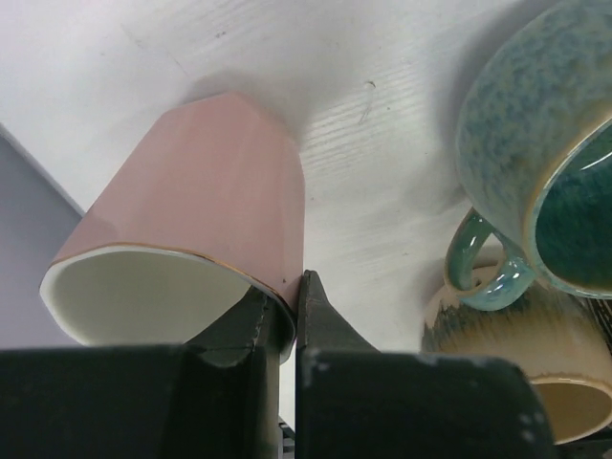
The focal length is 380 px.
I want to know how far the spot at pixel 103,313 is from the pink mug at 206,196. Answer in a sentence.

Measured in 3D, the distance from the spot at pixel 103,313 to the pink mug at 206,196 is 0.06m.

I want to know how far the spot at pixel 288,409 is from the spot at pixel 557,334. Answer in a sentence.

Measured in 3D, the distance from the spot at pixel 288,409 to the spot at pixel 557,334 is 0.30m.

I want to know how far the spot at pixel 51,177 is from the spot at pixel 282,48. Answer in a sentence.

Measured in 3D, the distance from the spot at pixel 51,177 to the spot at pixel 282,48 is 0.16m.

